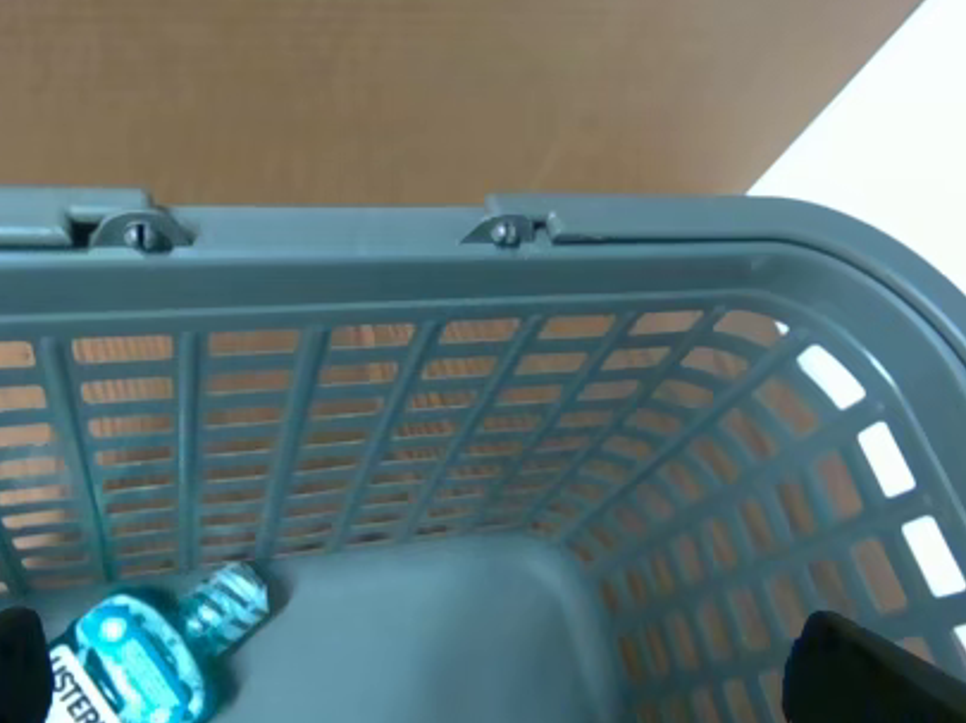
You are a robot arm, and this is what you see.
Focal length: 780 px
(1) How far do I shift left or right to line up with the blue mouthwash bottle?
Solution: Best guess: 11.9 centimeters to the left.
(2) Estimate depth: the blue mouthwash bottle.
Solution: Maybe 33.3 centimeters.
